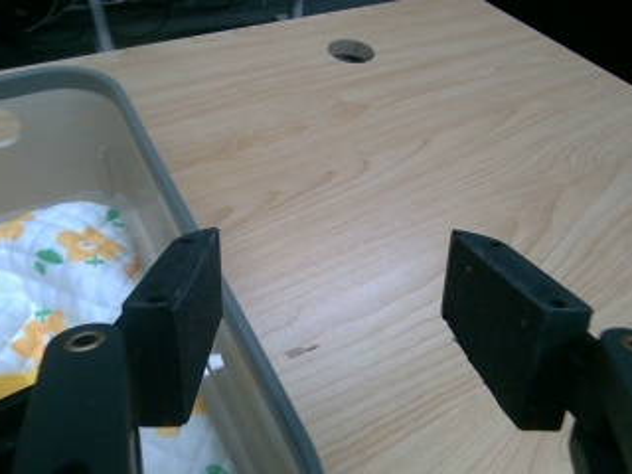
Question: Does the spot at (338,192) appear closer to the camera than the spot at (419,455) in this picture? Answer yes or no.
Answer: No.

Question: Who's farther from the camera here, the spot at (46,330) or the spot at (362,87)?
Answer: Of the spot at (46,330) and the spot at (362,87), the one farther from the camera is the spot at (362,87).

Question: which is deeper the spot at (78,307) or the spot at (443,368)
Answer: In terms of distance to the camera, between the spot at (78,307) and the spot at (443,368) the larger belongs to the spot at (443,368).

